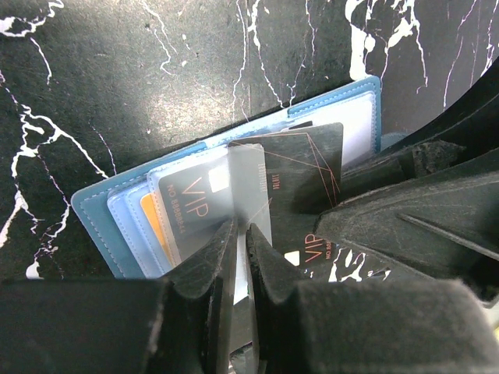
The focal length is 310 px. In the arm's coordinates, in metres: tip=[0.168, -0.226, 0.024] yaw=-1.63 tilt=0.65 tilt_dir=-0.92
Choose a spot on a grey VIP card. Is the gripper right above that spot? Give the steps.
Grey VIP card: pixel (191, 206)
Spot straight below the gripper: (229, 216)
Error right in the image ≈ -0.023 m
Error up in the image ≈ 0.017 m
Image right, in the arm's axes = (cos(yaw), sin(yaw)) = (cos(-1.63), sin(-1.63)) = (-0.059, -0.998)
Image up, in the arm's axes = (-sin(yaw), cos(yaw)) = (0.998, -0.059)
Move = error right × image right + error up × image up = -0.023 × (-0.059, -0.998) + 0.017 × (0.998, -0.059) = (0.018, 0.022) m
Goal = tip + move = (0.168, -0.226) + (0.018, 0.022) = (0.186, -0.204) m
Length of the move = √(0.018² + 0.022²) = 0.028 m
Lined up (within 0.02 m)? 0.028 ≥ 0.02, so no
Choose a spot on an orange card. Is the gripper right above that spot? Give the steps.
Orange card: pixel (156, 225)
Spot straight below the gripper: (229, 216)
Error right in the image ≈ -0.039 m
Error up in the image ≈ 0.013 m (measured parallel to the ground, though from here the point appears below the landing spot)
Image right, in the arm's axes = (cos(yaw), sin(yaw)) = (cos(-1.63), sin(-1.63)) = (-0.059, -0.998)
Image up, in the arm's axes = (-sin(yaw), cos(yaw)) = (0.998, -0.059)
Move = error right × image right + error up × image up = -0.039 × (-0.059, -0.998) + 0.013 × (0.998, -0.059) = (0.015, 0.038) m
Goal = tip + move = (0.168, -0.226) + (0.015, 0.038) = (0.183, -0.188) m
Length of the move = √(0.015² + 0.038²) = 0.041 m
Lined up (within 0.02 m)? 0.041 ≥ 0.02, so no
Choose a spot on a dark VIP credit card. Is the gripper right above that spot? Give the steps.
Dark VIP credit card: pixel (307, 167)
Spot straight below the gripper: (229, 216)
Error right in the image ≈ 0.035 m
Error up in the image ≈ 0.026 m
Image right, in the arm's axes = (cos(yaw), sin(yaw)) = (cos(-1.63), sin(-1.63)) = (-0.059, -0.998)
Image up, in the arm's axes = (-sin(yaw), cos(yaw)) = (0.998, -0.059)
Move = error right × image right + error up × image up = 0.035 × (-0.059, -0.998) + 0.026 × (0.998, -0.059) = (0.024, -0.036) m
Goal = tip + move = (0.168, -0.226) + (0.024, -0.036) = (0.192, -0.262) m
Length of the move = √(0.024² + (-0.036)²) = 0.043 m
Lined up (within 0.02 m)? 0.043 ≥ 0.02, so no
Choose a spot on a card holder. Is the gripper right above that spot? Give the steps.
Card holder: pixel (100, 225)
Spot straight below the gripper: (229, 216)
Error right in the image ≈ -0.059 m
Error up in the image ≈ 0.017 m (measured parallel to the ground, though from here the point appears below the landing spot)
Image right, in the arm's axes = (cos(yaw), sin(yaw)) = (cos(-1.63), sin(-1.63)) = (-0.059, -0.998)
Image up, in the arm's axes = (-sin(yaw), cos(yaw)) = (0.998, -0.059)
Move = error right × image right + error up × image up = -0.059 × (-0.059, -0.998) + 0.017 × (0.998, -0.059) = (0.020, 0.058) m
Goal = tip + move = (0.168, -0.226) + (0.020, 0.058) = (0.188, -0.168) m
Length of the move = √(0.020² + 0.058²) = 0.061 m
Lined up (within 0.02 m)? 0.061 ≥ 0.02, so no
